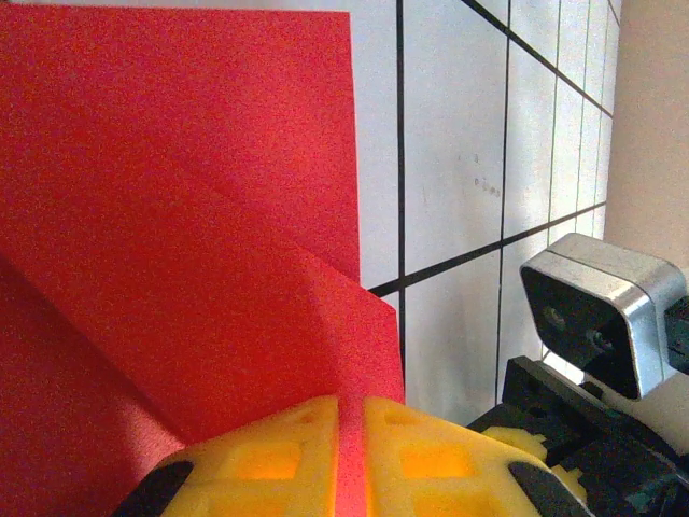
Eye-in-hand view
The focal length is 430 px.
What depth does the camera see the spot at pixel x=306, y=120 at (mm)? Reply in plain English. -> Relative to the camera, the spot at pixel x=306, y=120 sits at a depth of 93 millimetres.
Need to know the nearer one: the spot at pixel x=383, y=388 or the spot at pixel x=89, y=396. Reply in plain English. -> Looking at the spot at pixel x=383, y=388 and the spot at pixel x=89, y=396, what sits nearer the lens is the spot at pixel x=89, y=396.
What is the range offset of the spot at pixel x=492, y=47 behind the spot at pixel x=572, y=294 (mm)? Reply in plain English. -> Behind the spot at pixel x=572, y=294, at a greater camera distance, sits the spot at pixel x=492, y=47, by 53 millimetres.
